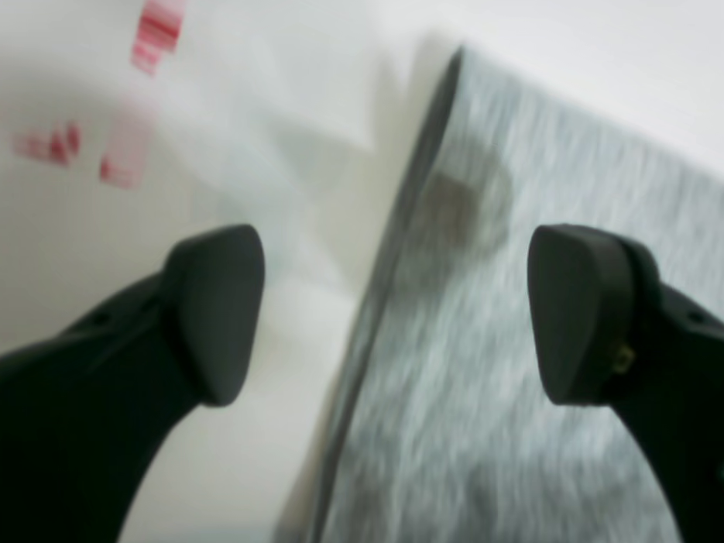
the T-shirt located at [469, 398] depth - 131 mm.
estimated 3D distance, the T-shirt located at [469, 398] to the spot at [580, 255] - 71 mm.
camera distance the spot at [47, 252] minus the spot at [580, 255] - 46 mm.
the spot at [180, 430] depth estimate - 125 mm.
